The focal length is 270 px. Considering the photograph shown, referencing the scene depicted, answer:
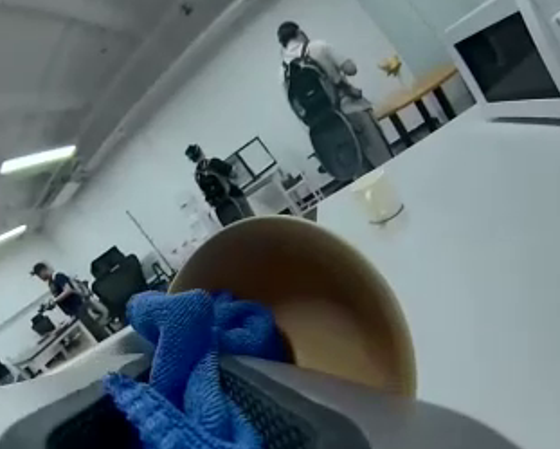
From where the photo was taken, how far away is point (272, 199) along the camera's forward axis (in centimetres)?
386.9

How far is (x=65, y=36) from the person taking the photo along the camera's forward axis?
2139 mm

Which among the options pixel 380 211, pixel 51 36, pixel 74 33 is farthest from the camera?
pixel 74 33

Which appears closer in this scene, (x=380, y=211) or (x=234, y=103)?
(x=380, y=211)

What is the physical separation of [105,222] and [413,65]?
18.399ft

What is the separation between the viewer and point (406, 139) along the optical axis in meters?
2.148

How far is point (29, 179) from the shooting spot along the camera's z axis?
3427 millimetres

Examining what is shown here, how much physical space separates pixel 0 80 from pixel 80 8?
1.266 metres

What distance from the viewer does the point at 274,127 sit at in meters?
3.709

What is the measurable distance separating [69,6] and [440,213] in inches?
142.67

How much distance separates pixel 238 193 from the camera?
301.2 centimetres

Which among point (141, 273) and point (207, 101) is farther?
point (207, 101)

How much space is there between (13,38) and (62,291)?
3.116 m

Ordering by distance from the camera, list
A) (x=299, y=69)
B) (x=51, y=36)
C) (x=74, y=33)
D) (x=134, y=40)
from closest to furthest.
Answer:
1. (x=299, y=69)
2. (x=51, y=36)
3. (x=74, y=33)
4. (x=134, y=40)

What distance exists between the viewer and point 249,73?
352.8 cm

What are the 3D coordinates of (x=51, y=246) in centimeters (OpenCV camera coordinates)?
(-466.5, 49.4, 432.1)

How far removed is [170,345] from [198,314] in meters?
0.016

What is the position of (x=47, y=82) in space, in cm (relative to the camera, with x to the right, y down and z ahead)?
(-286.1, -192.0, 240.8)

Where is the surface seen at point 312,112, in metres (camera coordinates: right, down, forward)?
(0.235, -0.725, 1.779)

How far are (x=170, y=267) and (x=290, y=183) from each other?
2.757 meters

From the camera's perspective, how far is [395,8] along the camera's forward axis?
2373 mm

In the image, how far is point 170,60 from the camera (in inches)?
125.61

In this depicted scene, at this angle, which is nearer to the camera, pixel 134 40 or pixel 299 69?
pixel 299 69
